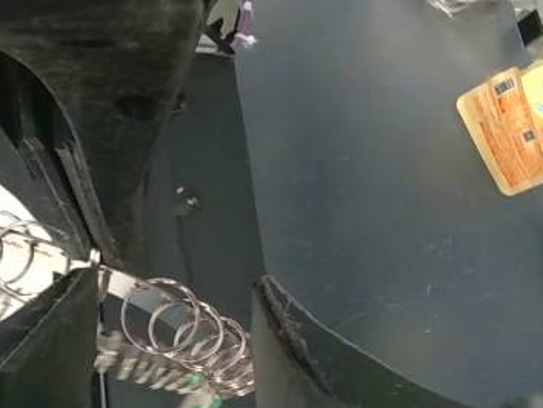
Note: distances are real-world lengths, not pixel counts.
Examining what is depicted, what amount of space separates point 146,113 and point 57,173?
1.28 inches

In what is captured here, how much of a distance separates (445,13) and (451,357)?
0.36 metres

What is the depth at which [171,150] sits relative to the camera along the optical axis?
48.5 centimetres

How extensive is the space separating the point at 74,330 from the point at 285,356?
43 mm

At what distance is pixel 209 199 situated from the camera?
0.48 meters

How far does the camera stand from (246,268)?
1.569ft

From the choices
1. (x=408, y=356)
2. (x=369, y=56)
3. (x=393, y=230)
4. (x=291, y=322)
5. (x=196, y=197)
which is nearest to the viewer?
(x=291, y=322)

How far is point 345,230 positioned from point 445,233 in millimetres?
107

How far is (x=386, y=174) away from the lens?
1.884 ft

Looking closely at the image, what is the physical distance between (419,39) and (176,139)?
12.18 inches

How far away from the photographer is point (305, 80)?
1.877 feet

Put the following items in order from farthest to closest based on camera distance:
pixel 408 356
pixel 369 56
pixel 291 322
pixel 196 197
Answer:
1. pixel 369 56
2. pixel 408 356
3. pixel 196 197
4. pixel 291 322

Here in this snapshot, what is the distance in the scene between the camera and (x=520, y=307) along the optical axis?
23.12 inches

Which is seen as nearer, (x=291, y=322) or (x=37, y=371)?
(x=37, y=371)

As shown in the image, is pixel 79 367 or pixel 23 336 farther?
pixel 79 367

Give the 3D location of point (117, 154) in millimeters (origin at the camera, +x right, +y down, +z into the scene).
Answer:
(-25, -8, 97)

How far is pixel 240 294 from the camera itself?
1.537 feet

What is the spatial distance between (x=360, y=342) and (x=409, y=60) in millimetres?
302

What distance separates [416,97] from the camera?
24.64 inches

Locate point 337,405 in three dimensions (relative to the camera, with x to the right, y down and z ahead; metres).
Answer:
(0.008, 0.024, 0.072)

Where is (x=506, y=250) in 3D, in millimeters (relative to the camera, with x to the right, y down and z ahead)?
(222, 44, 605)

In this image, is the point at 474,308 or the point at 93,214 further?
the point at 474,308

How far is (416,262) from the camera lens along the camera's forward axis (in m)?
0.55
